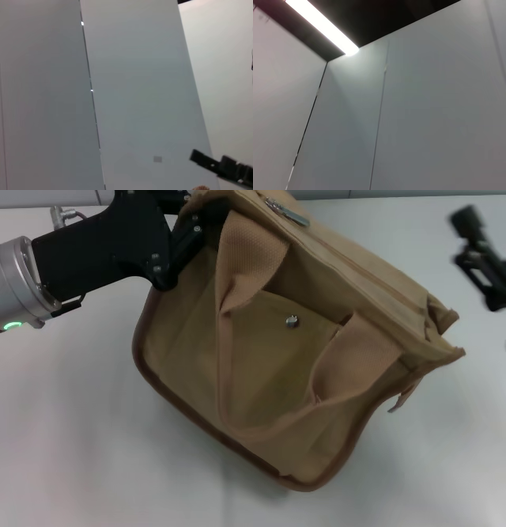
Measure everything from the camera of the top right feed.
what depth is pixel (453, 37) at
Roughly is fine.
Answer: About 78 centimetres from the camera.
